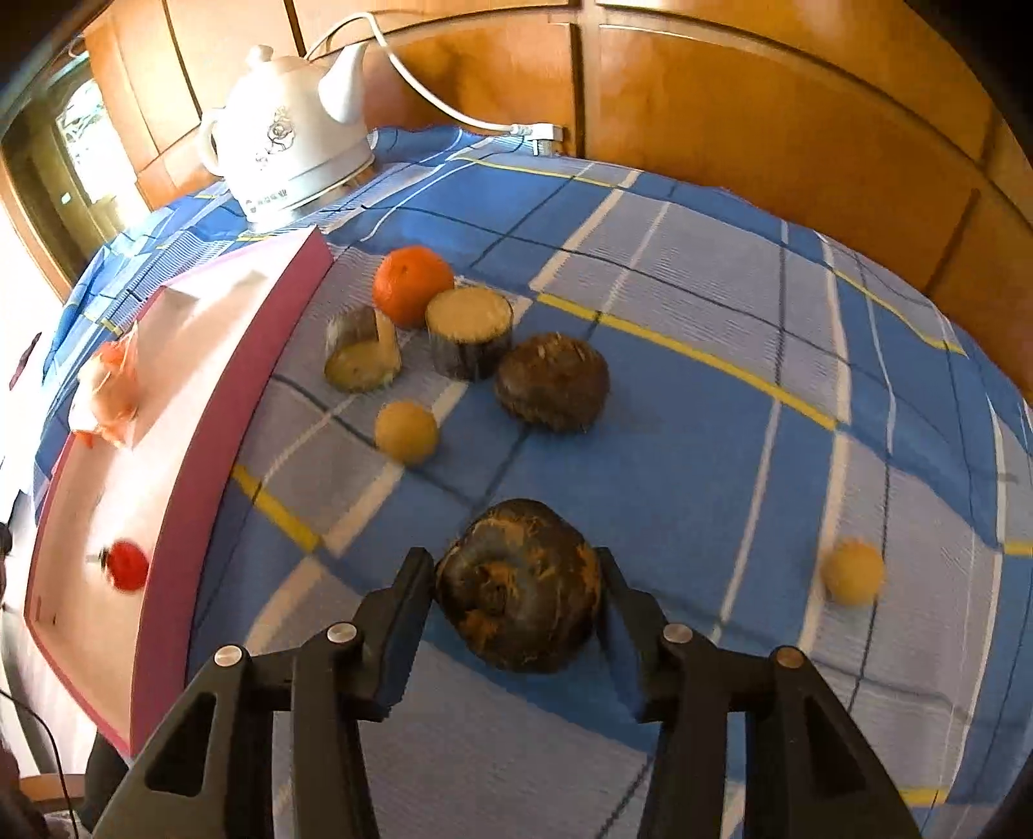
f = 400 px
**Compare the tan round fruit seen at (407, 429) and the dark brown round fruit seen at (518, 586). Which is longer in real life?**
the dark brown round fruit

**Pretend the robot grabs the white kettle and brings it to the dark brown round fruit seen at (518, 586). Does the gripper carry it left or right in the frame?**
right

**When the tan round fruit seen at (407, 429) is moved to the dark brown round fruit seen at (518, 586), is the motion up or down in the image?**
down

